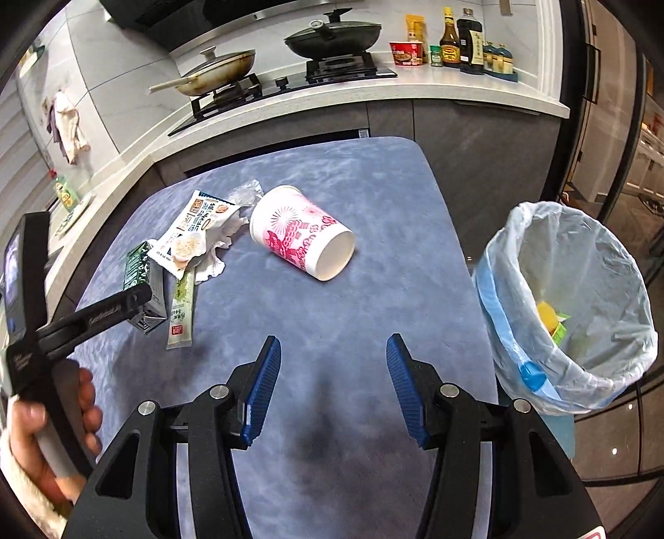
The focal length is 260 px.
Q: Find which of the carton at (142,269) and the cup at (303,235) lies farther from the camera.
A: The carton is farther.
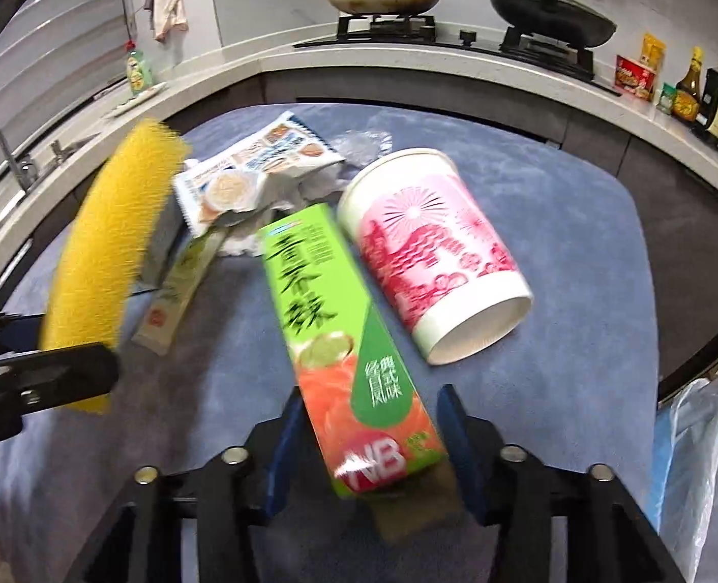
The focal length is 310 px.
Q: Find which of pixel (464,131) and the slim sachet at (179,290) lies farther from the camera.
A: Pixel (464,131) is farther.
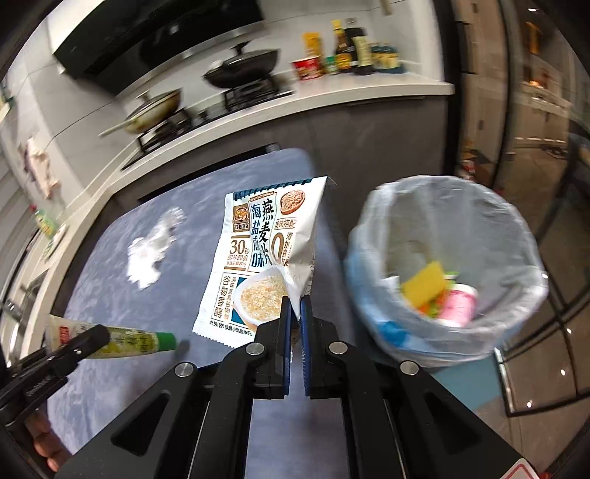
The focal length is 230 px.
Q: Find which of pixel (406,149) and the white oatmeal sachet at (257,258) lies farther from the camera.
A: Pixel (406,149) is farther.
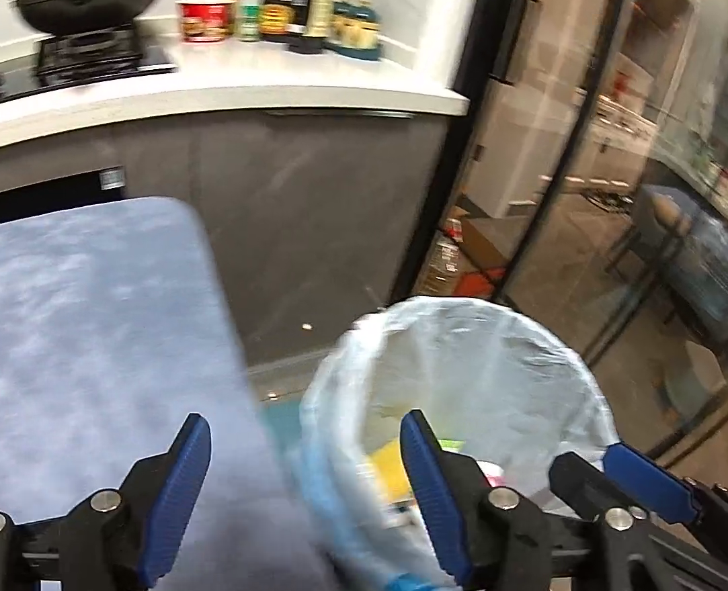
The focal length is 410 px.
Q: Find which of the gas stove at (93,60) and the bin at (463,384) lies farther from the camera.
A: The gas stove is farther.
